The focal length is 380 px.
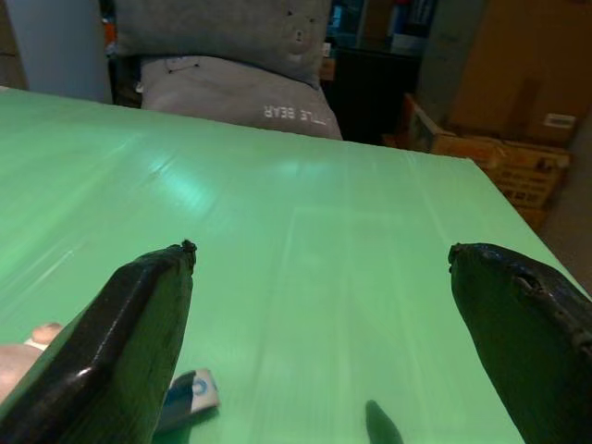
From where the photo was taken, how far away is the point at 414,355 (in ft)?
0.59

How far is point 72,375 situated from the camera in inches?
2.11

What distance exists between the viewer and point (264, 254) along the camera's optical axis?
0.23 metres

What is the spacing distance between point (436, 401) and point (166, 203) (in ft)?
0.69

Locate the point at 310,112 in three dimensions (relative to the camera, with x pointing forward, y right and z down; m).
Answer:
(0.759, 0.024, -0.207)

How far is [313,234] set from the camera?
0.857ft

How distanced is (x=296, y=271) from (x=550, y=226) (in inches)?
33.81

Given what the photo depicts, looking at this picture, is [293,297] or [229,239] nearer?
[293,297]

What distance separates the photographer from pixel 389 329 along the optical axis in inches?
7.58

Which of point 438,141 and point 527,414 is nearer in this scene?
point 527,414

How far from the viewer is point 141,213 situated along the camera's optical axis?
25.4 centimetres

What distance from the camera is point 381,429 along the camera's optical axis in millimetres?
145

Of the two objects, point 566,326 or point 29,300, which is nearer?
point 566,326

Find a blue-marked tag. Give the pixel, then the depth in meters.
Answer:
(189,392), 0.141 meters

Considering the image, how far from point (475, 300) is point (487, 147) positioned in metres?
0.82

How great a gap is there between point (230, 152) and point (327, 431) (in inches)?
11.23

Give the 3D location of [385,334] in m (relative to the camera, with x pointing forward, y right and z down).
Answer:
(0.190, 0.044, 0.062)

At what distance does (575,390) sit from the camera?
0.06 metres
